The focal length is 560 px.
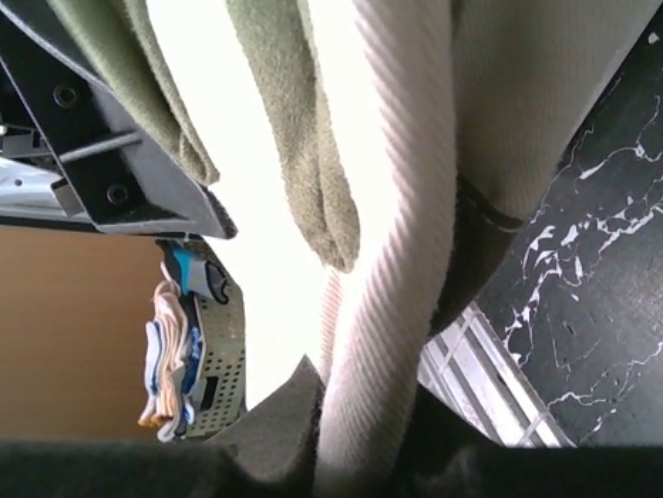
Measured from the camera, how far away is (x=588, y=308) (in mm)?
302

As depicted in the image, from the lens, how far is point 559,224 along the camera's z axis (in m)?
0.326

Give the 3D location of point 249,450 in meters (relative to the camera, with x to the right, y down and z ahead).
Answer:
(-0.011, 0.026, 0.072)

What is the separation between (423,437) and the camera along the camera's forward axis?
0.254ft

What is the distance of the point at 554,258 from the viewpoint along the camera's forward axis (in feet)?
1.078

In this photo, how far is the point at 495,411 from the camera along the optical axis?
1.191 feet

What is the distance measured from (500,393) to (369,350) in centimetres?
31.7

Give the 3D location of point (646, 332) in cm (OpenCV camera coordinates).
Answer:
(15.8, 4.2, 26.8)

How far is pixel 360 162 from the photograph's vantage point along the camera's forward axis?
7.1cm

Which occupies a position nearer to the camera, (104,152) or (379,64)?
(379,64)

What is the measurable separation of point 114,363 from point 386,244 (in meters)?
1.243

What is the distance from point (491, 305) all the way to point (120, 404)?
1100 millimetres

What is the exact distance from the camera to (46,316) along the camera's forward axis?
43.06 inches

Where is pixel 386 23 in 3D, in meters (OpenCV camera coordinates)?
(0.006, -0.026, 0.064)

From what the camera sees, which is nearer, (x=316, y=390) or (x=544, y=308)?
(x=316, y=390)

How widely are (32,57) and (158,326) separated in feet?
2.373

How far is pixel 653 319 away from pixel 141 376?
115.0 cm

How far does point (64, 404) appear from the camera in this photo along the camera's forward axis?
121.6cm

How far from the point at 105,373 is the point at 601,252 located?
3.715ft

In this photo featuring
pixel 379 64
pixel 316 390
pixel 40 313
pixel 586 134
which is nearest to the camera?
pixel 379 64

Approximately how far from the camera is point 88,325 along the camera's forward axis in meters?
1.133

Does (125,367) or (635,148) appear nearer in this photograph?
(635,148)

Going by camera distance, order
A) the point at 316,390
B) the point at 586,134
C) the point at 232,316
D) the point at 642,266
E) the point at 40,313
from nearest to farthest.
the point at 316,390 < the point at 642,266 < the point at 586,134 < the point at 232,316 < the point at 40,313
